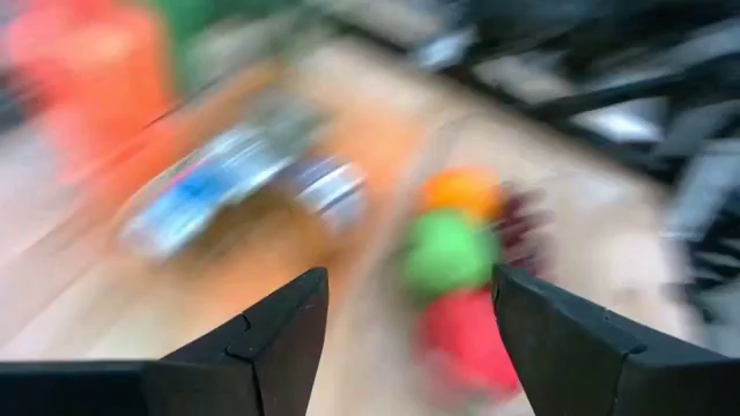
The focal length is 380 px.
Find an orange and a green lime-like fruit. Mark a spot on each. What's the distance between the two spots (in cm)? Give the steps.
Orange: pixel (464, 190), depth ≈ 36.7 cm
Green lime-like fruit: pixel (451, 259), depth ≈ 30.4 cm
Offset across the image ≈ 6.5 cm
Depth offset = 36.7 − 30.4 = 6.3 cm
Distance = √(offset across the image² + depth offset²) = √(6.5² + 6.3²) = 9.1 cm
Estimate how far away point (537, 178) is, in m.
0.54
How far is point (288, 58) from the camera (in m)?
0.47
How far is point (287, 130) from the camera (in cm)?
36.3
